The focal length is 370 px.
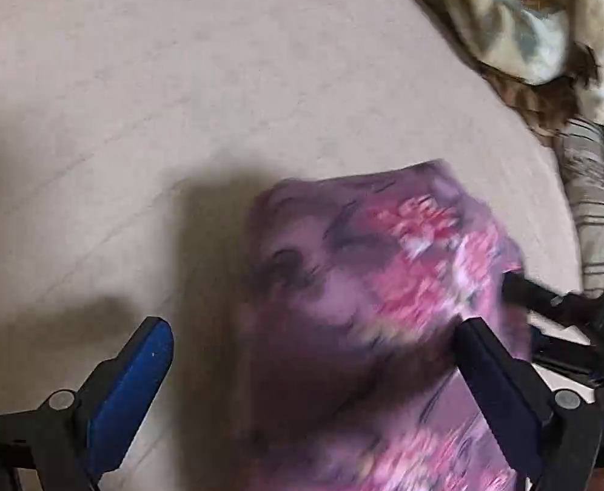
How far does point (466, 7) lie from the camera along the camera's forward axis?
358 mm

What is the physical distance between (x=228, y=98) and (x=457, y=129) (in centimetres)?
23.0

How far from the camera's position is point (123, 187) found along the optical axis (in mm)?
130

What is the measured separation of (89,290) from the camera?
0.113 m

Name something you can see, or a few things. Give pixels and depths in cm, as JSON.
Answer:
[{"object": "crumpled beige floral cloth", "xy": [560, 2], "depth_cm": 31.2}, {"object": "pink quilted cushion", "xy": [378, 293], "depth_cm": 10.2}]

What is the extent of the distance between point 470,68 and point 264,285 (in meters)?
0.443

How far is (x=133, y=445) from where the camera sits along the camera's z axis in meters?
0.103

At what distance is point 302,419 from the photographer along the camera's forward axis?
9.5 centimetres

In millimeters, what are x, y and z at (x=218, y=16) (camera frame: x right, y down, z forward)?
(-49, -131, 182)

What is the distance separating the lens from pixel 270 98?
187 millimetres

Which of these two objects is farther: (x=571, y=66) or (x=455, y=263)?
(x=571, y=66)

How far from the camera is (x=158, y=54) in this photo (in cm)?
15.2

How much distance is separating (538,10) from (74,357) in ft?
1.776

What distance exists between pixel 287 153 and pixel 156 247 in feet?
0.272

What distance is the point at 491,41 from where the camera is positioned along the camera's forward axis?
0.354m

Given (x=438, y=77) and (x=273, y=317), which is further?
(x=438, y=77)

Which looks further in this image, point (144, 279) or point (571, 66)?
point (571, 66)

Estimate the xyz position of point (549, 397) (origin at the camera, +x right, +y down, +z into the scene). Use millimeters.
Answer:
(55, 35, 65)
